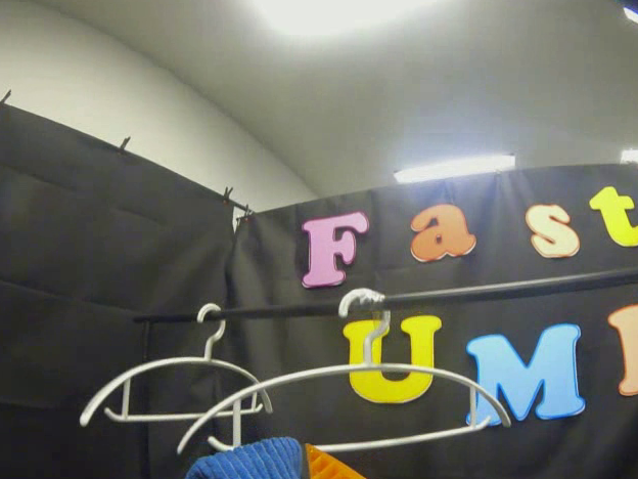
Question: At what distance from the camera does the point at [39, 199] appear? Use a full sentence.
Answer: The point at [39, 199] appears at a camera distance of 29.9 inches.

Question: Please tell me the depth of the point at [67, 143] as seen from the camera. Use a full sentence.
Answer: In this image, the depth of the point at [67, 143] is roughly 35.4 inches.

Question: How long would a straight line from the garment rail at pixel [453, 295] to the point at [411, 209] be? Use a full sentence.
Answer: In the real scene, the garment rail at pixel [453, 295] and the point at [411, 209] are separated by 37.0 inches, point to point.

